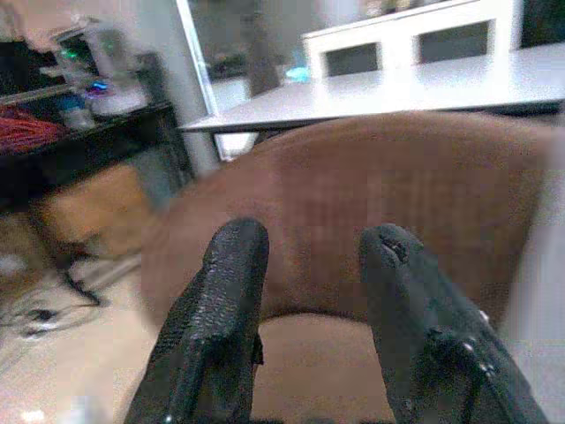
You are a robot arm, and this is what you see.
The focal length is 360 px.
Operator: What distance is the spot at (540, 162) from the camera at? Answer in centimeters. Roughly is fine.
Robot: roughly 50 centimeters
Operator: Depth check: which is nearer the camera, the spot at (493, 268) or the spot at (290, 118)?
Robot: the spot at (493, 268)
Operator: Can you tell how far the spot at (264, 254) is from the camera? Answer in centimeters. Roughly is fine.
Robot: roughly 9 centimeters
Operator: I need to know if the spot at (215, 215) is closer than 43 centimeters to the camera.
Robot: no
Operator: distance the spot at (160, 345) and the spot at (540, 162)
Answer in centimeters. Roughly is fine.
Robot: roughly 58 centimeters
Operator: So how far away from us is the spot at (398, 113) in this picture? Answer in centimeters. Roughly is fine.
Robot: roughly 69 centimeters
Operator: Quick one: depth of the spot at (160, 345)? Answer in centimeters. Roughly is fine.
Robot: roughly 6 centimeters
